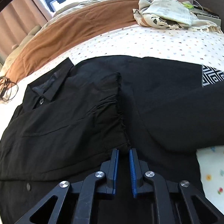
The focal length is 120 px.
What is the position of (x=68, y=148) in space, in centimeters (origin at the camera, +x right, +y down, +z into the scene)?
(-5.2, 4.2, 12.6)

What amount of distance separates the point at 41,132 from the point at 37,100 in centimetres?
13.7

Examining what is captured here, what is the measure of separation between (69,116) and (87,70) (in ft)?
0.420

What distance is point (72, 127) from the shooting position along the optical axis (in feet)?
0.455

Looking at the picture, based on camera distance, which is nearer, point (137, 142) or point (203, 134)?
point (203, 134)

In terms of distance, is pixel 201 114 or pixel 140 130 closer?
pixel 201 114

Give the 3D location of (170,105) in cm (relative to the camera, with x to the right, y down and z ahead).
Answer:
(6.2, -0.8, 11.1)

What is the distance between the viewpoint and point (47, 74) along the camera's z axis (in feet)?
1.024

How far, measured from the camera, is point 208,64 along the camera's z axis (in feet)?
0.508

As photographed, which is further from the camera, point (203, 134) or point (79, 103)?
point (79, 103)

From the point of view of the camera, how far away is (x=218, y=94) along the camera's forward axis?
80mm

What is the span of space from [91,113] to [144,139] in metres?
0.066

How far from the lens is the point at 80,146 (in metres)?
0.123

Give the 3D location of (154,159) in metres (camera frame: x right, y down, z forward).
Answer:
(0.041, 0.046, 0.100)

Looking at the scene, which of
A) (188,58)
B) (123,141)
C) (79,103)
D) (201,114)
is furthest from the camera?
(188,58)

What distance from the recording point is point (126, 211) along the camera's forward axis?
8.0cm

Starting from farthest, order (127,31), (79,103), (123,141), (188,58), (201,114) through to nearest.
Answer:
(127,31), (188,58), (79,103), (123,141), (201,114)

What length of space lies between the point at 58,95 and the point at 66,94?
2.6 cm

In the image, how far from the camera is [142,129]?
11.9cm

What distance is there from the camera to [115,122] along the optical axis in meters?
0.123

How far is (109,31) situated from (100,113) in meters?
0.413

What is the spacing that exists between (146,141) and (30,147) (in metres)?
0.191

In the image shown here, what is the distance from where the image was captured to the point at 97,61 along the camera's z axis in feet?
0.794
